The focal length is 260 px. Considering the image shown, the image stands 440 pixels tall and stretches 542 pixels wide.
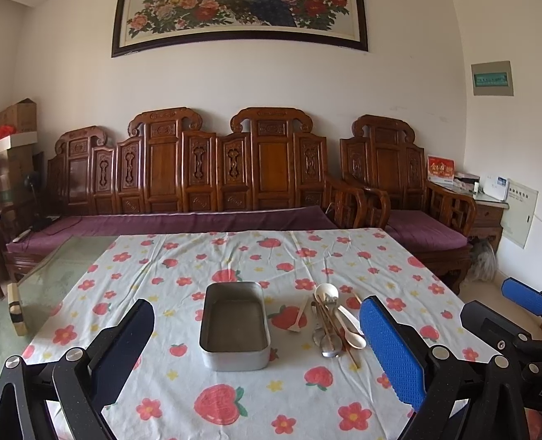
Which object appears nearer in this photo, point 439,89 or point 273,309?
point 273,309

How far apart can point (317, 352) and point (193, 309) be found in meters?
0.290

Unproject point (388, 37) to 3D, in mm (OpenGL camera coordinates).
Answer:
(908, 1386, -1403)

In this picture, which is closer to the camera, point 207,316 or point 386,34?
point 207,316

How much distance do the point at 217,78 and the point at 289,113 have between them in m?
0.525

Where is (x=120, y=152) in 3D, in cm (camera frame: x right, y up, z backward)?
(-101.2, 47.1, -147.1)

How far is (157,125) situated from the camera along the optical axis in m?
1.464

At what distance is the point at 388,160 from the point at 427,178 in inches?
15.57

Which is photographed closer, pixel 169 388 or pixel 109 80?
pixel 169 388

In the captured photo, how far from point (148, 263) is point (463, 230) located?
1660 millimetres

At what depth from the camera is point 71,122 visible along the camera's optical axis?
138.9cm

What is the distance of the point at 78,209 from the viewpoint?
57.85 inches

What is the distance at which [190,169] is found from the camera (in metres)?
1.528

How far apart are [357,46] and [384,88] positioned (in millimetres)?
362

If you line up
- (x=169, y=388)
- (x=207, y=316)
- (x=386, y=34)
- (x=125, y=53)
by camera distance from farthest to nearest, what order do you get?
(x=386, y=34), (x=125, y=53), (x=207, y=316), (x=169, y=388)

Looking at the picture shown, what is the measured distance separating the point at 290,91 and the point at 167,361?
5.289 ft

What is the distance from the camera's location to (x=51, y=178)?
141.3 cm

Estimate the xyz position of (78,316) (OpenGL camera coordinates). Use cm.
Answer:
(-46.2, -23.2, -45.1)

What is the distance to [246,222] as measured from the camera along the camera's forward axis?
53.64 inches

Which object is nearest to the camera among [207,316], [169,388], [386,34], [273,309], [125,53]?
[169,388]

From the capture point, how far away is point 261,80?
147.9 centimetres

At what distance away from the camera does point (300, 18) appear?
132.5 centimetres

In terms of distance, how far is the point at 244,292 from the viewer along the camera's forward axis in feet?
1.858
